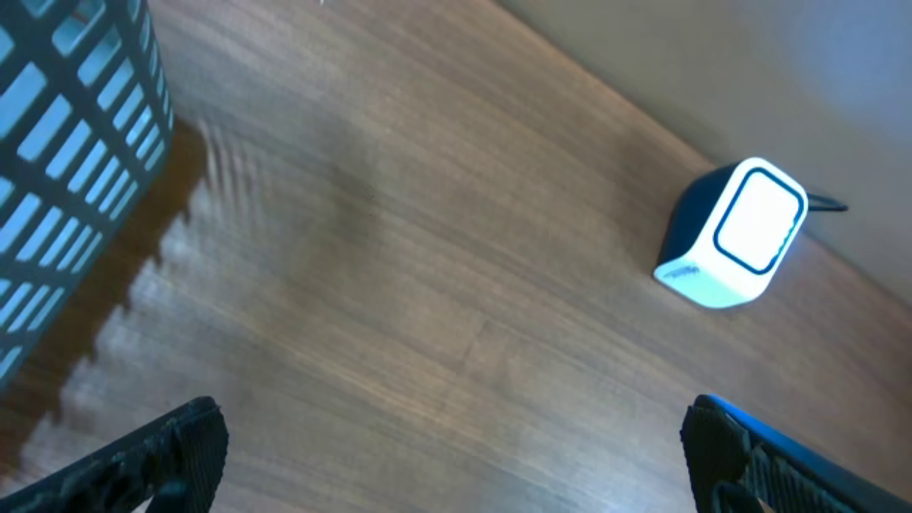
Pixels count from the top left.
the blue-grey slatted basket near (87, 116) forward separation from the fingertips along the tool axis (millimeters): 139
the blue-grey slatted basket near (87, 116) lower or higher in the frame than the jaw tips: higher
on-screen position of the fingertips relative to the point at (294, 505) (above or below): above
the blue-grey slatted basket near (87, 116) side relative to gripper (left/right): left
